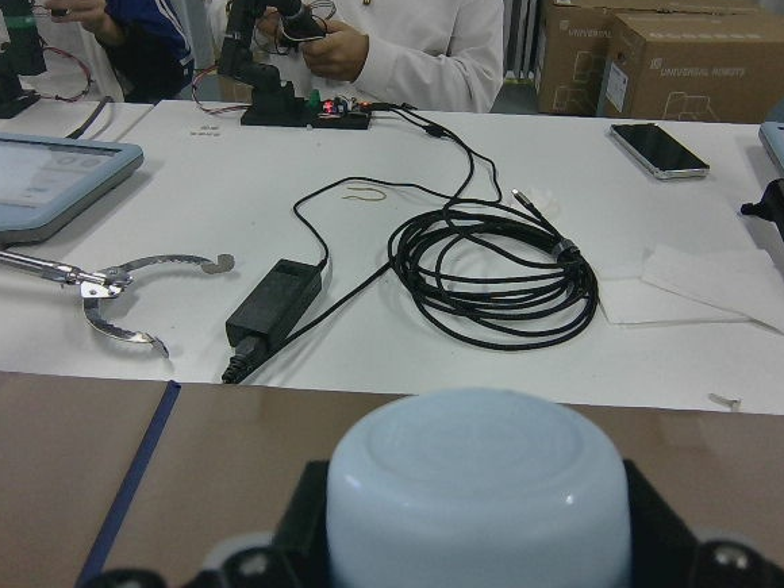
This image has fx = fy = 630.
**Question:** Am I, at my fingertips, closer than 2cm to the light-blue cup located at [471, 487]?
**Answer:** No

